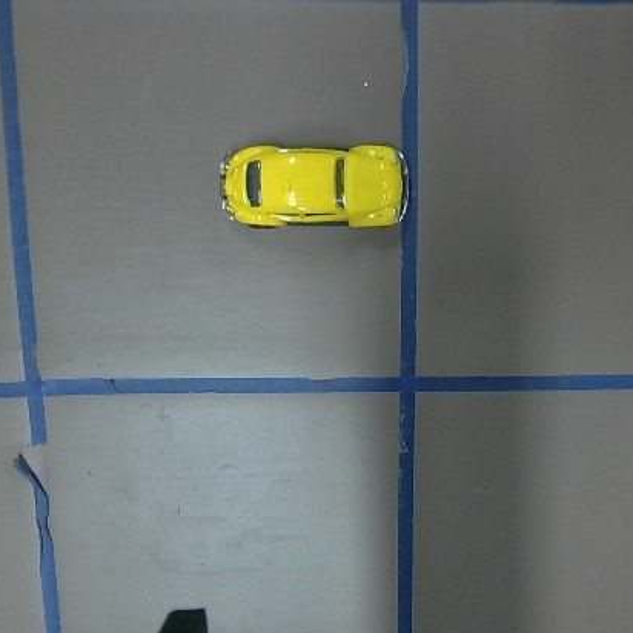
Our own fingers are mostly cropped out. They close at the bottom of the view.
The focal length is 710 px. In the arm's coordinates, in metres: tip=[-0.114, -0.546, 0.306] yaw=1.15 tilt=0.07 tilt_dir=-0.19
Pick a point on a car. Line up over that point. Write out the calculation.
Car: at (315, 186)
Spot straight below the gripper: (376, 378)
Error right in the picture ≈ -0.036 m
Error up in the picture ≈ 0.120 m
Picture right, in the arm's axes = (cos(yaw), sin(yaw)) = (cos(1.15), sin(1.15)) = (0.408, 0.913)
Picture up, in the arm's axes = (-sin(yaw), cos(yaw)) = (-0.913, 0.408)
Move = error right · picture right + error up · picture up = -0.036 · (0.408, 0.913) + 0.120 · (-0.913, 0.408) = (-0.124, 0.016) m
New position = tip + move = (-0.114, -0.546) + (-0.124, 0.016) = (-0.238, -0.530) m
Distance to move = √((-0.124)² + 0.016²) = 0.125 m
Lined up to begin with (within 0.02 m)? 0.125 ≥ 0.02, so no
